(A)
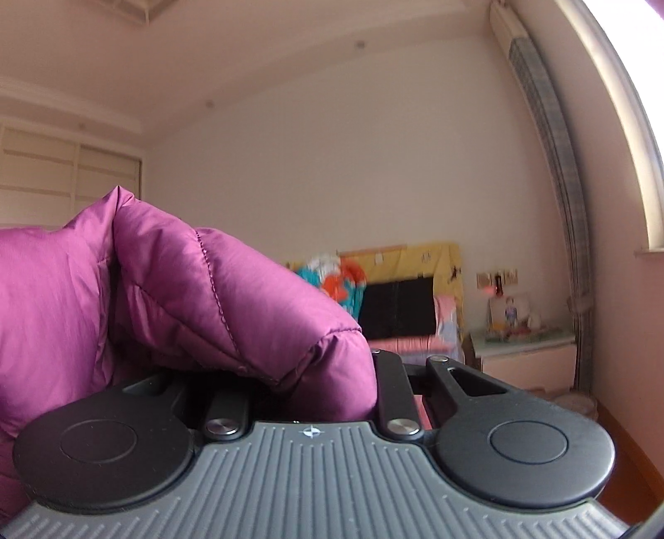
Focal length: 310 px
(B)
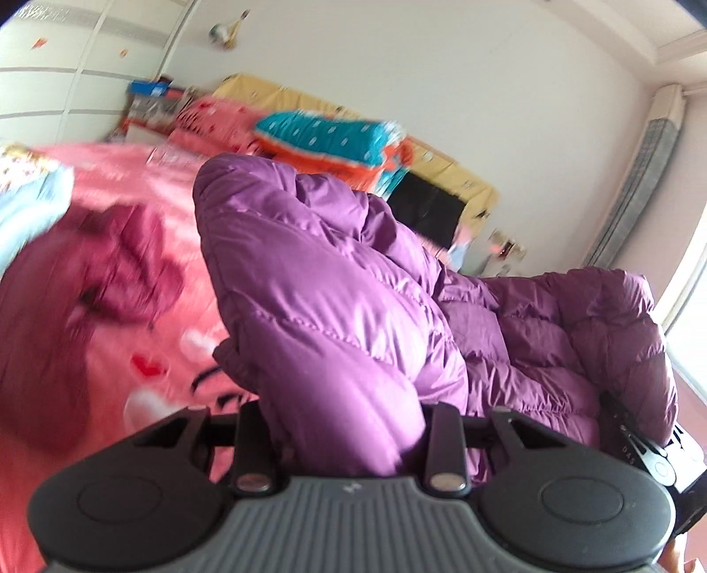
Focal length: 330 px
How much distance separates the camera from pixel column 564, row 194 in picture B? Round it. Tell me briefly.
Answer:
1.5 meters.
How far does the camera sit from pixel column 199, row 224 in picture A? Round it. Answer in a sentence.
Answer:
That's 2.3 meters.
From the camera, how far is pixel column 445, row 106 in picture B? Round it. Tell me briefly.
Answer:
1.5 meters, roughly.
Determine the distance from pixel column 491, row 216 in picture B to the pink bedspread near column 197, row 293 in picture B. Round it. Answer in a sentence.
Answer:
I get 1.7 meters.
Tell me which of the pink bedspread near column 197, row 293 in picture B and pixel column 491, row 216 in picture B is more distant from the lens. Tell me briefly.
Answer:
Farther: pixel column 491, row 216 in picture B
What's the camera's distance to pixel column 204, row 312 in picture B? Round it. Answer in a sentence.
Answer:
Its depth is about 0.5 meters.
